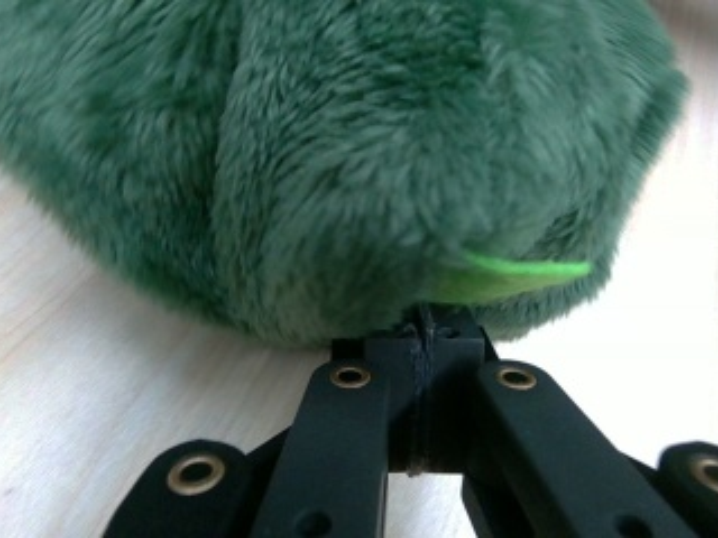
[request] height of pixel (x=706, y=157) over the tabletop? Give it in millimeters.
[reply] Its height is 0 mm.
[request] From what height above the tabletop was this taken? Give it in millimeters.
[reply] The camera is at 109 mm.
